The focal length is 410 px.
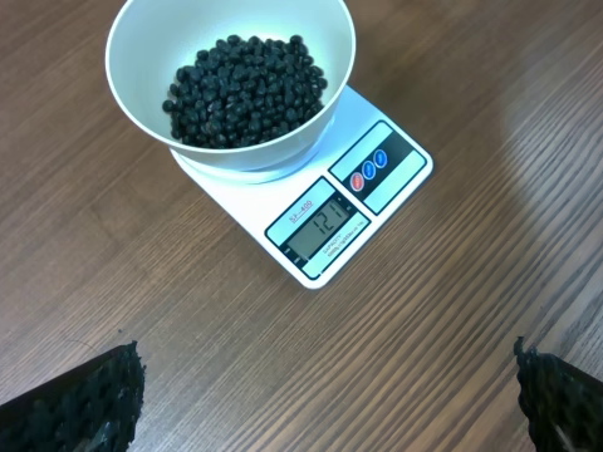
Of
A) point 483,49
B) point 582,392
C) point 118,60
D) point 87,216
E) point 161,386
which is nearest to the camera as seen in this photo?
point 582,392

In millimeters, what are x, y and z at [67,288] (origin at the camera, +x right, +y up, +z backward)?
(-187, -50, -345)

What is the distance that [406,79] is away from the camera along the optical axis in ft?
1.252

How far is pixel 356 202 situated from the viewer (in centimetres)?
32.8

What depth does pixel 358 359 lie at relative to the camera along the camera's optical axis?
310mm

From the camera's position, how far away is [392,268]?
1.078ft

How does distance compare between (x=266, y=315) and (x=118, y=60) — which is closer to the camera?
(x=118, y=60)

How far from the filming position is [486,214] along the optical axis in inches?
13.23

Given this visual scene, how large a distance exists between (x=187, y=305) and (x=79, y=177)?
0.153m

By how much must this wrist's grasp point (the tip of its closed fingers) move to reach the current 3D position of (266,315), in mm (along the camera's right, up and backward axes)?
(-35, -37, -230)

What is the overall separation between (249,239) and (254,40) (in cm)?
16.6

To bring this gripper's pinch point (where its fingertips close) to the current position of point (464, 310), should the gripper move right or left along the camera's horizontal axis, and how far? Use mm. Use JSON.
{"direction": "right", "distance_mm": 122}

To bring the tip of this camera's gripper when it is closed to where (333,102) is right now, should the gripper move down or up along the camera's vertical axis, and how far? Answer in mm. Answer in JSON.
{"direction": "up", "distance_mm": 114}

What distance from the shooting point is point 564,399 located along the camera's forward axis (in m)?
0.077

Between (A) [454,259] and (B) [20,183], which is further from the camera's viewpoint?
(B) [20,183]

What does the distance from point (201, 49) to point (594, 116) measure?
361mm

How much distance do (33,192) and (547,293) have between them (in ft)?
1.451

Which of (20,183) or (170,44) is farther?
(20,183)

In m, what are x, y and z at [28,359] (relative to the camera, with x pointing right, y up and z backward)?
(-0.207, -0.102, -0.330)

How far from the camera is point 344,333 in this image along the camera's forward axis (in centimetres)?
31.6

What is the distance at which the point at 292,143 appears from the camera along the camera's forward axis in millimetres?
271

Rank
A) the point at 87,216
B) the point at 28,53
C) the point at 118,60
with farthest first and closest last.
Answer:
the point at 28,53, the point at 87,216, the point at 118,60

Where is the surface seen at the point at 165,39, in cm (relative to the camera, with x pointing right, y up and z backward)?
(-10.5, 14.5, -32.7)

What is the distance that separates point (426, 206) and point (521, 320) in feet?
0.393

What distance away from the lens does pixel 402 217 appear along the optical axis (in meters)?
0.340

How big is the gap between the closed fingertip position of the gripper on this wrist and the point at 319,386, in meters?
0.229

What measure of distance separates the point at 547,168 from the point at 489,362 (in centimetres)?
17.9
